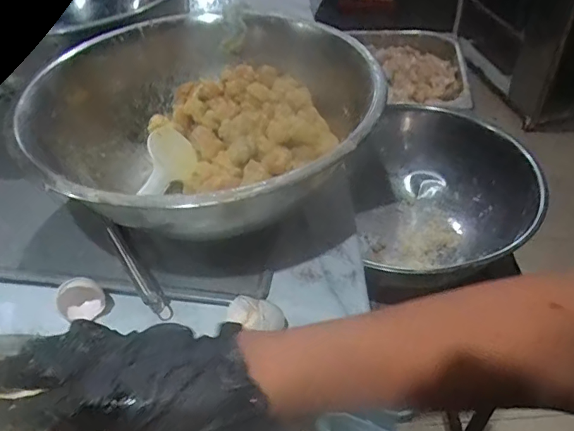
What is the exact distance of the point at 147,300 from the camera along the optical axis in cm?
43.9

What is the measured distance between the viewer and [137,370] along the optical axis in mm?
255

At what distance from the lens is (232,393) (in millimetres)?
248

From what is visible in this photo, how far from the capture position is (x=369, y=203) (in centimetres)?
71.5

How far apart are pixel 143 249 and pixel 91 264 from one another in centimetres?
5.5

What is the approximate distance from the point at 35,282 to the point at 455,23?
5.780 feet

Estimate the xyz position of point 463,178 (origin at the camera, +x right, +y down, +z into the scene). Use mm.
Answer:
(257, -54, 698)

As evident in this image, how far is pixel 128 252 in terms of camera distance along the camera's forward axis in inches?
18.26

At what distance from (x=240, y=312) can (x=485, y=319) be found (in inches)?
8.46

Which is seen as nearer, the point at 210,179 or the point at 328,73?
the point at 210,179

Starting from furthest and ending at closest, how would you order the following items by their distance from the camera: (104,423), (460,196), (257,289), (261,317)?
(460,196)
(257,289)
(261,317)
(104,423)

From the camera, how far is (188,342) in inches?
10.97

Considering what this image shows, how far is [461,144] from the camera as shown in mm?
693

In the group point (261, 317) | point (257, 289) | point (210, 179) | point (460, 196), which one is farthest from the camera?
point (460, 196)

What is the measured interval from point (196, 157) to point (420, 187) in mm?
350

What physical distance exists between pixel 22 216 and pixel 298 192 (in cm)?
30.3

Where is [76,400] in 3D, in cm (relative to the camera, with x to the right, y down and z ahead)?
(-10.8, 9.5, 24.8)

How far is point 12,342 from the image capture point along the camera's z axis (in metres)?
0.346

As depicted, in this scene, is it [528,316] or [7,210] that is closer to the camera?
[528,316]

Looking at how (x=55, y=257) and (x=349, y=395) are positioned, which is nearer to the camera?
(x=349, y=395)

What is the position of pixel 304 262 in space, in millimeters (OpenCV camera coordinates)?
(18, 48, 482)

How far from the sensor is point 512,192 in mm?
681

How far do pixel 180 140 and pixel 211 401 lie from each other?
0.378 m
